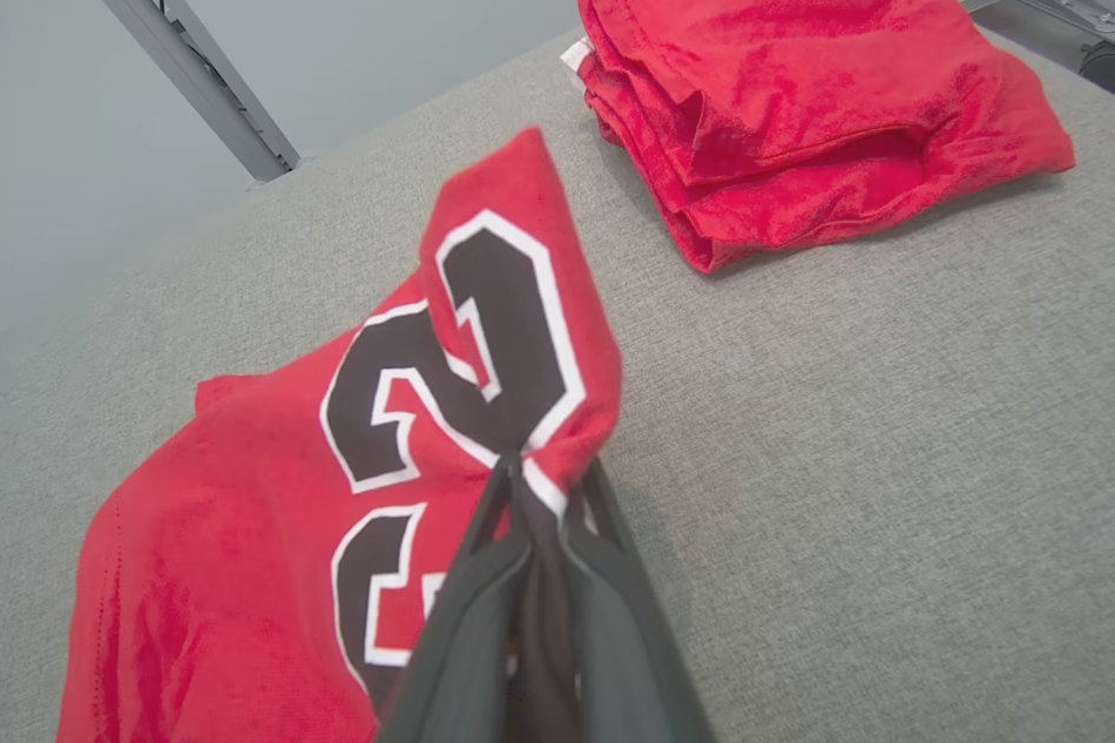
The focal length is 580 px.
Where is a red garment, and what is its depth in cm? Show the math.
Position in the image: (804, 94)
Opposite edges: (599, 118), (975, 29)
Size in the image = sqrt((975 - 599)^2 + (118 - 29)^2) = 386 px
Real size: about 15.0 cm
Depth = focal length * real size / size in the image = 580 * 15.0 / 386 = 22.5 cm
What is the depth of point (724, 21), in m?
0.240
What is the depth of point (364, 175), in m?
0.363
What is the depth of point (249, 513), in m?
0.172
